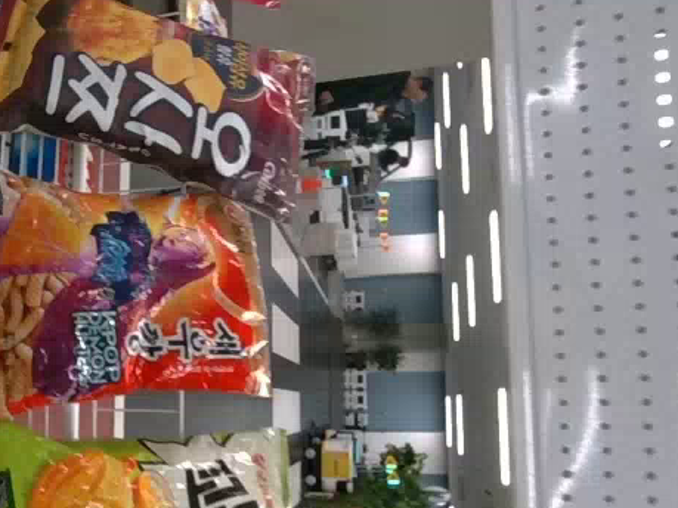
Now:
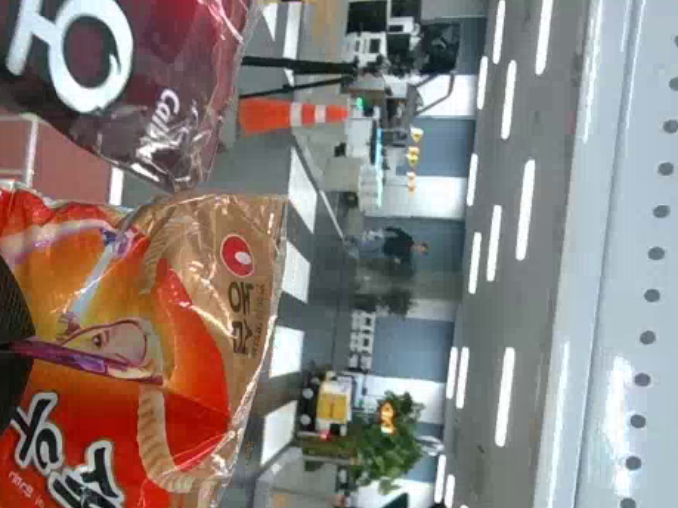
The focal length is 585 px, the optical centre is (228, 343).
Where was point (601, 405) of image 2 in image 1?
[534, 301]
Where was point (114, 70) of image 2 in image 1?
[242, 153]
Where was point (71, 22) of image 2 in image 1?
[221, 130]
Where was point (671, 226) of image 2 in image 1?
[553, 205]
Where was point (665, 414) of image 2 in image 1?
[567, 301]
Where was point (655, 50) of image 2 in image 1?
[529, 120]
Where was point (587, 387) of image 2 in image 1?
[524, 293]
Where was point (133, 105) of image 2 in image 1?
[252, 171]
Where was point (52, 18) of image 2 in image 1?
[212, 128]
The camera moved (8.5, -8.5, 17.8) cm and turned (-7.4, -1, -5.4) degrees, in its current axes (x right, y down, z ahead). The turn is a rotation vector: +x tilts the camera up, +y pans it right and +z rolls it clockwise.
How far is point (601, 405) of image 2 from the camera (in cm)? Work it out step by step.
In image 1: (534, 301)
Lens distortion: small
Without the rotation = (534, 301) rotated by (7.4, 1, 5.4) degrees = (558, 254)
Shift in y = 254 - 405 = -151 px
Pixels from centre = 254 - 343 = -89 px
Depth = (focal length * move down - pixels from centre * move ahead) / shift = (585 * (-8.5) - (-89) * 17.8) / (-151) = (-4972.5 - (-1584.2)) / (-151) = -3388.3 / (-151) = 22.4 cm
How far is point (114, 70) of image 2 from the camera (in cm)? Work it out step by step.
In image 1: (242, 153)
Lens distortion: small
Without the rotation = (242, 153) rotated by (7.4, 1, 5.4) degrees = (276, 68)
Shift in x = 276 - 114 = 162 px
Pixels from centre = 276 - 228 = 48 px
Depth = (focal length * move right - pixels from centre * move ahead) / shift = (585 * 8.5 - 48 * 17.8) / 162 = (4972.5 - 854.4) / 162 = 4118.1 / 162 = 25.4 cm
